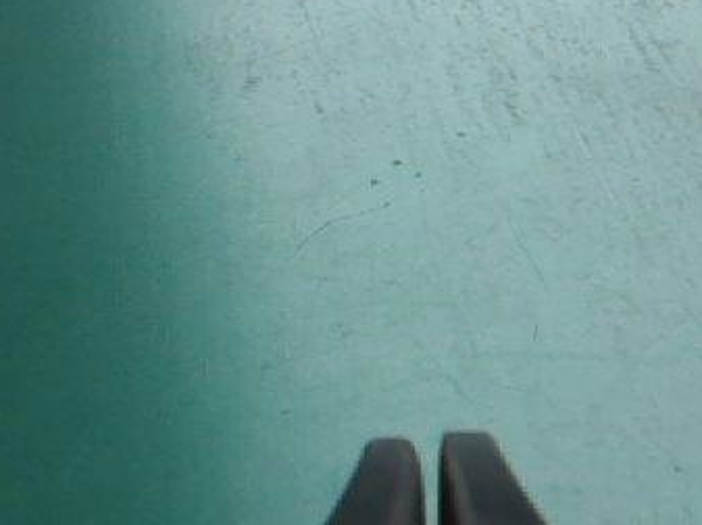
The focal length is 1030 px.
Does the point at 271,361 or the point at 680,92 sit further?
the point at 680,92

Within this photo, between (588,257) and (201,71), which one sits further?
(201,71)

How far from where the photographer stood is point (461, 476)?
10.3cm

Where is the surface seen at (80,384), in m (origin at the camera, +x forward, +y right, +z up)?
(0.321, -0.082, -0.037)

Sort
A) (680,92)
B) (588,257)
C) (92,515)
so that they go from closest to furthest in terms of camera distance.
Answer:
(92,515)
(588,257)
(680,92)

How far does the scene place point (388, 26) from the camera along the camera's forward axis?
44.4 centimetres

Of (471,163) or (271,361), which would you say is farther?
(471,163)

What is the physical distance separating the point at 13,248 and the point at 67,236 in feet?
0.06

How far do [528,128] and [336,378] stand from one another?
138 mm

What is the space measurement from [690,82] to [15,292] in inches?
10.63

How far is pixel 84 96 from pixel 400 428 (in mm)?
198

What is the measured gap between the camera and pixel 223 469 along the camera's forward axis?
29.9 cm

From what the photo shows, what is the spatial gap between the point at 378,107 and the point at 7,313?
15.8cm

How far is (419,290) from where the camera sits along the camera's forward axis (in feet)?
1.12

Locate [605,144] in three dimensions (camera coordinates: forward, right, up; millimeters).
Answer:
(389, 97, 45)

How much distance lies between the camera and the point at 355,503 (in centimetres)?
10.0

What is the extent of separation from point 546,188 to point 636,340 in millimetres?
74

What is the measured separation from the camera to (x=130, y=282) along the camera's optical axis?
13.73 inches

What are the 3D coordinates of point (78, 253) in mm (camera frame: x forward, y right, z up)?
(358, -92, 3)

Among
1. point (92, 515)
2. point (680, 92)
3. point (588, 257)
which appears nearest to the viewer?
point (92, 515)

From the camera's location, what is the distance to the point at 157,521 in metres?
0.29

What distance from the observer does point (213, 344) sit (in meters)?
0.33

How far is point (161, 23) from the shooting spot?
17.59 inches
